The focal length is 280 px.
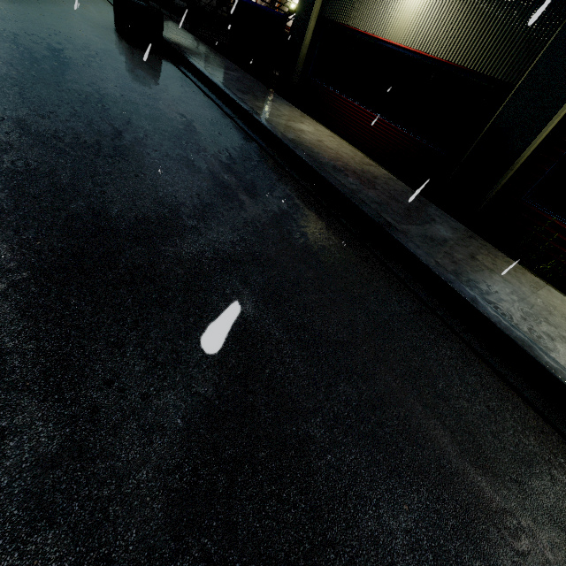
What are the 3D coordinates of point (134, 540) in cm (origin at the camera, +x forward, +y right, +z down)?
(141, -74, 129)

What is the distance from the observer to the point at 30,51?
5.97 meters

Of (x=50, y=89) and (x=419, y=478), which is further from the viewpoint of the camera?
(x=50, y=89)

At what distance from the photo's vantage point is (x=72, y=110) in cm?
463

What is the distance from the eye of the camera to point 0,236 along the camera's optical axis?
244 centimetres

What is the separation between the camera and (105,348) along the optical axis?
204cm

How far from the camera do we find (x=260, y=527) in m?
1.61

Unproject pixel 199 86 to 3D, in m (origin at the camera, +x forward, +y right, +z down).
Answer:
(8.36, -2.47, -5.81)

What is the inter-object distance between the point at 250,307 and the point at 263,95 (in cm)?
931

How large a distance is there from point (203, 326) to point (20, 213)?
2.10 m

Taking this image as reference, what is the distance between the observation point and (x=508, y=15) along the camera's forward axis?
18.2 feet

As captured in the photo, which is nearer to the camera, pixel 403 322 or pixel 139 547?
pixel 139 547

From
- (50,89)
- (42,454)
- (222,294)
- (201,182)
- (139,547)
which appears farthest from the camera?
(50,89)

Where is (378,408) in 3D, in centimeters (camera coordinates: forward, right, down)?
(244, 83, 108)

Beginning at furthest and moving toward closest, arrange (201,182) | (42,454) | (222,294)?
(201,182)
(222,294)
(42,454)

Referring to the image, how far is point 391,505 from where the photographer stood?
1.91 m

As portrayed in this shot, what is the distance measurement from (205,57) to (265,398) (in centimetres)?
1383

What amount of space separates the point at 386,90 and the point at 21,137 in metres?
8.32

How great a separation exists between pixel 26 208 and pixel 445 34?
8749mm

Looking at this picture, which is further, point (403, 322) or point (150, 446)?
point (403, 322)

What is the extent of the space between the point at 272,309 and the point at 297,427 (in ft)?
3.71

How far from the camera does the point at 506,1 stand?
555 centimetres

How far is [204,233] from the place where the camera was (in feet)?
11.2
